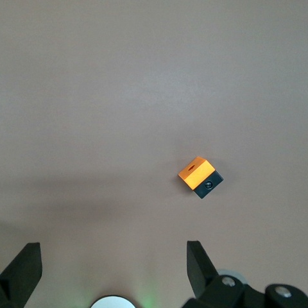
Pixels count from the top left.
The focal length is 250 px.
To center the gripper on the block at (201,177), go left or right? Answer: right
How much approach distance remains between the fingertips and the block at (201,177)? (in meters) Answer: ~0.410 m
